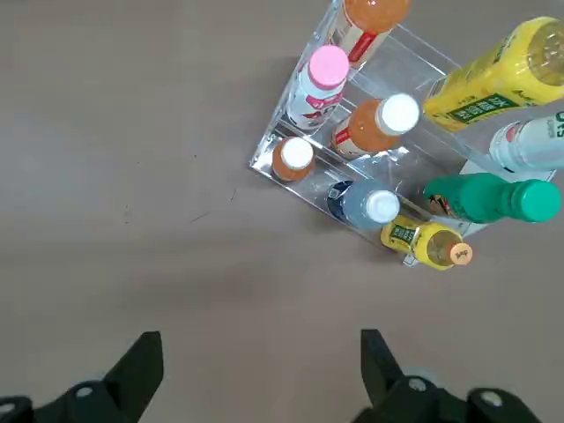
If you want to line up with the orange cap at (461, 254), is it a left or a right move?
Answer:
Right.
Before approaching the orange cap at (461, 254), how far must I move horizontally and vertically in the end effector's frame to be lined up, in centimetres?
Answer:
Right by 23.1cm and down by 2.9cm.
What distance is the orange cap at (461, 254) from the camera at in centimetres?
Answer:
42.6cm.
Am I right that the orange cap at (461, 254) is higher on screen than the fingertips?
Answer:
Yes.
